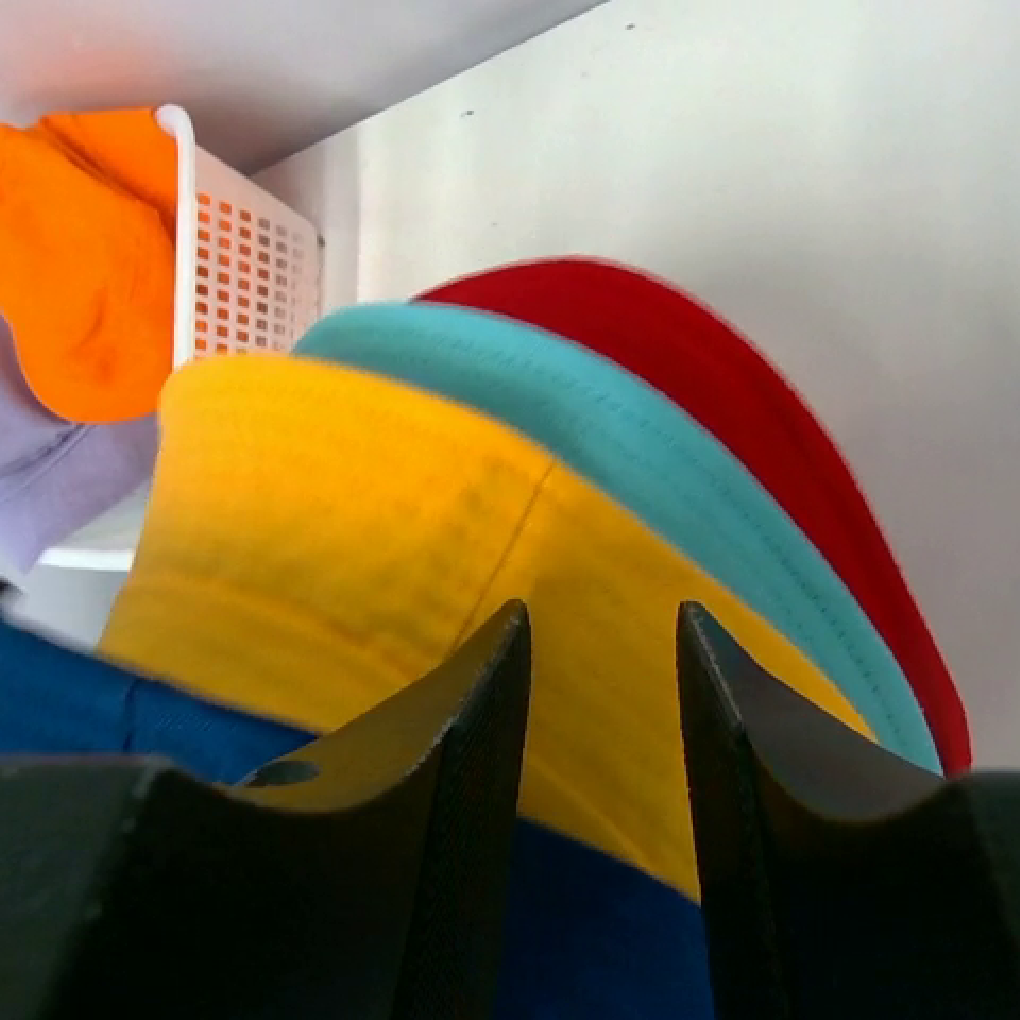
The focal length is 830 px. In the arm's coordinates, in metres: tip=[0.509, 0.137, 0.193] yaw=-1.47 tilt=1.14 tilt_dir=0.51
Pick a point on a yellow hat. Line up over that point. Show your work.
Yellow hat: pixel (341, 521)
Where the gripper would land: (615, 609)
Error right in the image: about -0.048 m
Error up in the image: about 0.017 m
Image right, in the arm's axes = (cos(yaw), sin(yaw)) = (cos(-1.47), sin(-1.47)) = (0.101, -0.995)
Image up, in the arm's axes = (-sin(yaw), cos(yaw)) = (0.995, 0.101)
Move = error right * image right + error up * image up = -0.048 * (0.101, -0.995) + 0.017 * (0.995, 0.101) = (0.012, 0.049) m
Goal = tip + move = (0.509, 0.137) + (0.012, 0.049) = (0.521, 0.186) m
Length of the move = sqrt(0.012^2 + 0.049^2) = 0.050 m
Lined up already (within 0.02 m)? 0.050 >= 0.02, so no
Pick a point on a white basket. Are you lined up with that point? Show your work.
White basket: pixel (247, 256)
Where the gripper would land: (615, 609)
Error right in the image: about -0.372 m
Error up in the image: about 0.204 m
Image right, in the arm's axes = (cos(yaw), sin(yaw)) = (cos(-1.47), sin(-1.47)) = (0.101, -0.995)
Image up, in the arm's axes = (-sin(yaw), cos(yaw)) = (0.995, 0.101)
Move = error right * image right + error up * image up = -0.372 * (0.101, -0.995) + 0.204 * (0.995, 0.101) = (0.165, 0.391) m
Goal = tip + move = (0.509, 0.137) + (0.165, 0.391) = (0.674, 0.528) m
Length of the move = sqrt(0.165^2 + 0.391^2) = 0.424 m
Lined up (within 0.02 m)? 0.424 >= 0.02, so no
